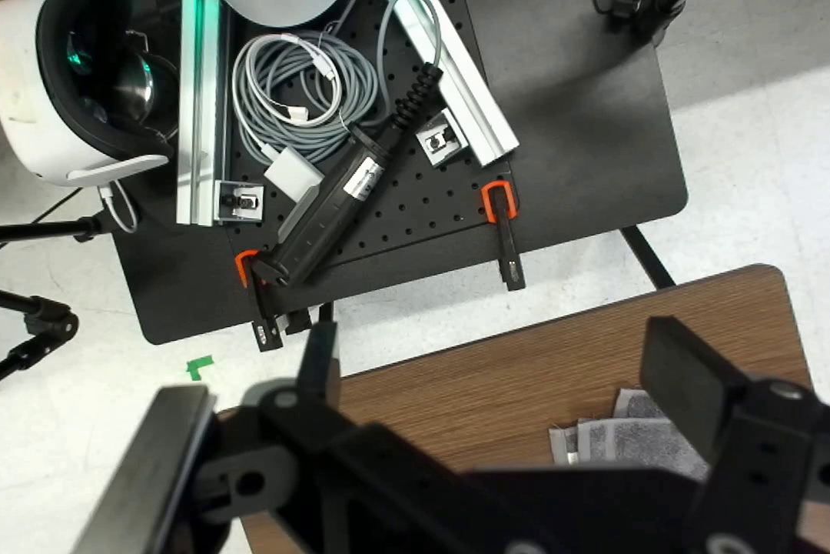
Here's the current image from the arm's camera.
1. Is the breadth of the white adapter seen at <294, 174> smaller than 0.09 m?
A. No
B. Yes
B. Yes
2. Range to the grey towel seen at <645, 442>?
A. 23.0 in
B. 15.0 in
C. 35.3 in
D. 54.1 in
A. 23.0 in
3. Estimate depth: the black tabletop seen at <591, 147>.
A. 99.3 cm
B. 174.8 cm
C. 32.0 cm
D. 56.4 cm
D. 56.4 cm
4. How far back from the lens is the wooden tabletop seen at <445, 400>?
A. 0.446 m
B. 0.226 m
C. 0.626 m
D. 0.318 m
C. 0.626 m
